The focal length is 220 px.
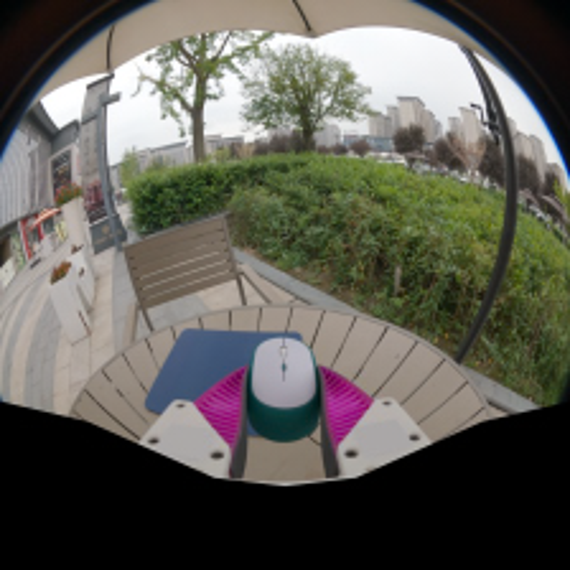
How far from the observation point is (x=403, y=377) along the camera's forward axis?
305 mm

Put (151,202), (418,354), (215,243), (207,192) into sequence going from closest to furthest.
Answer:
1. (418,354)
2. (215,243)
3. (151,202)
4. (207,192)

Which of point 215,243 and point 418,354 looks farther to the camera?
point 215,243

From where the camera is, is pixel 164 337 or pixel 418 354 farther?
pixel 164 337

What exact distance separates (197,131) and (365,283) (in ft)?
14.547

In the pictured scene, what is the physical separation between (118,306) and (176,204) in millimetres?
1641

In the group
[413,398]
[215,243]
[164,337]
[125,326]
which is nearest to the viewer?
[413,398]

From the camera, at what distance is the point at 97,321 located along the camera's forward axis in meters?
1.633

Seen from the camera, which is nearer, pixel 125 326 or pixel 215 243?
pixel 125 326

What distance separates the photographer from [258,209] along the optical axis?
2.356 metres

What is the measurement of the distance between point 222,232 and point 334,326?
68.8cm

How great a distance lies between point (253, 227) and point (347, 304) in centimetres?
143.1

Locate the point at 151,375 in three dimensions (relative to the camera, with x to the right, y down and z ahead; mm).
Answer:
(-253, 172, 338)

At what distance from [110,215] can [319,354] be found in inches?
181.15

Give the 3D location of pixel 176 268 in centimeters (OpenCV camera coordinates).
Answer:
(-45.3, -6.5, 85.3)

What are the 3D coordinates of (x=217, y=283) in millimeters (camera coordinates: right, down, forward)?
(-292, -2, 932)

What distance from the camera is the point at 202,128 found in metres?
3.554

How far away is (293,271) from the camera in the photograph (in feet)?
6.930

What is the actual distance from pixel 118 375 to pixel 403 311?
5.018 ft

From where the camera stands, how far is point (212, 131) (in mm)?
4019

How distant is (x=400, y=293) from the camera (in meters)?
1.411

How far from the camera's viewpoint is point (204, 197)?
295.2 cm

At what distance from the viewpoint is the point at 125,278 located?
94.11 inches
